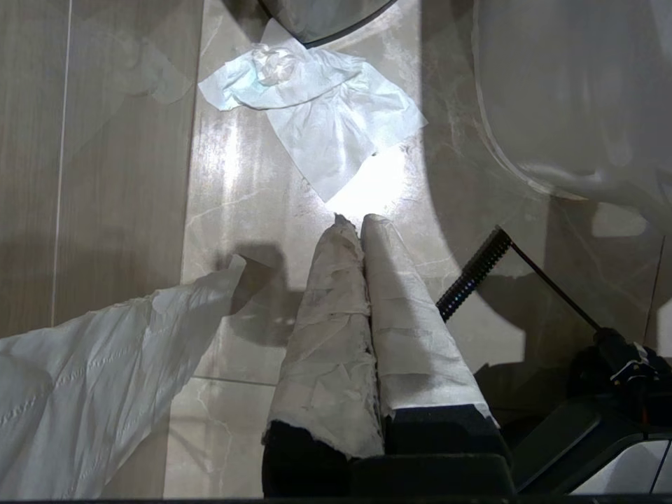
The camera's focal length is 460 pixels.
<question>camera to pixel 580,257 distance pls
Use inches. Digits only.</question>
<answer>24</answer>
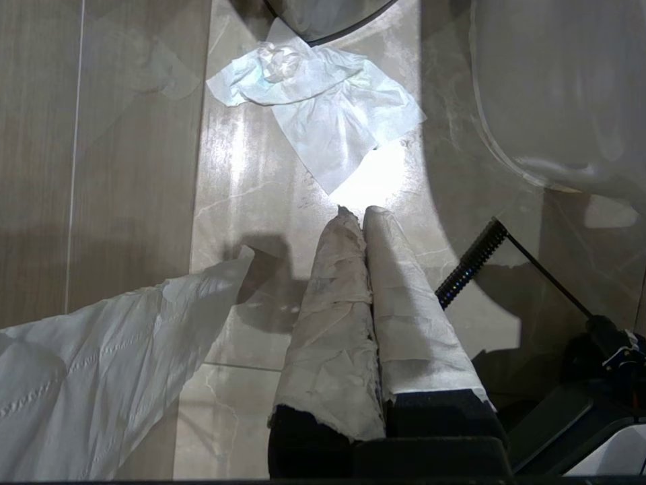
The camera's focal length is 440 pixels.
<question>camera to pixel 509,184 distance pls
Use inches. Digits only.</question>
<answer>23</answer>
